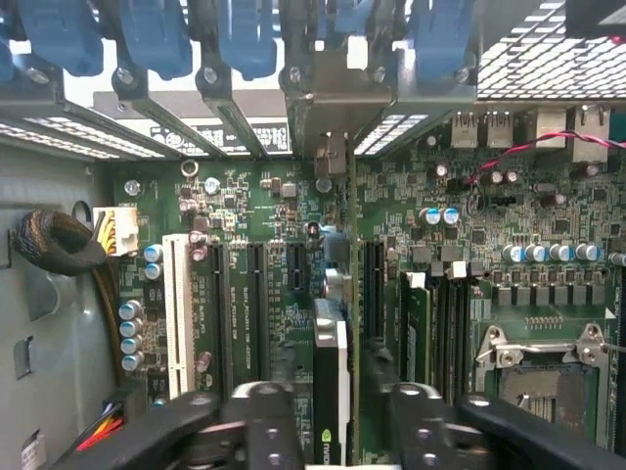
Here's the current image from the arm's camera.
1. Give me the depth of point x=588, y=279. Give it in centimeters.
20.9
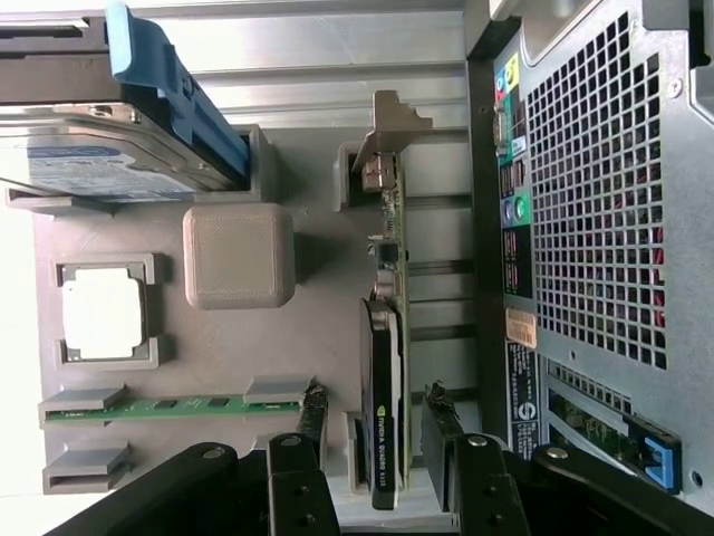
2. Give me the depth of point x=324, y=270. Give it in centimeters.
26.1
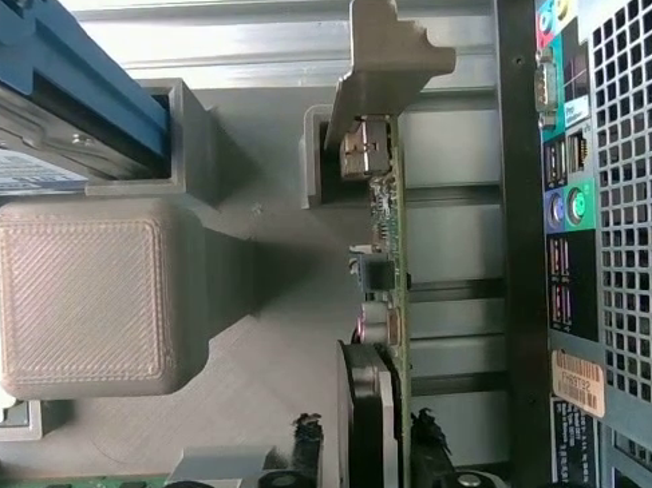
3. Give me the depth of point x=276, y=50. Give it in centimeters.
22.4
